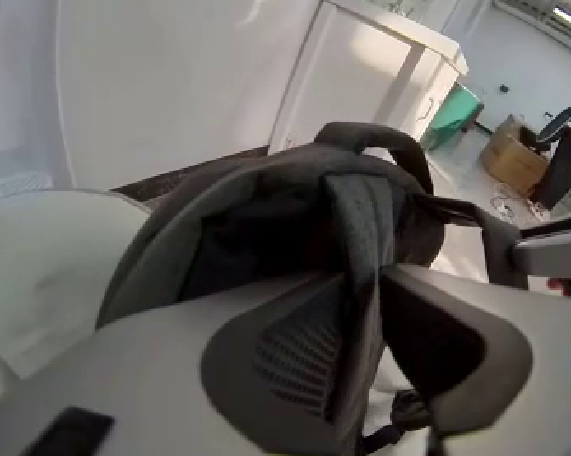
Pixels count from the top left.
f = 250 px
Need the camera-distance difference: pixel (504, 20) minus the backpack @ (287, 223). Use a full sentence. Pixel (504, 20) is more remote from the camera than the backpack @ (287, 223) by 199.0 cm.
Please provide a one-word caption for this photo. Backpack
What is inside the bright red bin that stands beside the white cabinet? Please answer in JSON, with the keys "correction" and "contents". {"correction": "The bin-like object beside the white cabinet is green, not bright red.", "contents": "not visible"}
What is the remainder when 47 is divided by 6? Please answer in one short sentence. The remainder is 5.
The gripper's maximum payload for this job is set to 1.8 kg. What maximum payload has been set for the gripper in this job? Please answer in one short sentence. The maximum payload is set to 1.8 kg.
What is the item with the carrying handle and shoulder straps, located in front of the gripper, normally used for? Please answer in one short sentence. It is normally used for carrying personal belongings on one's back.
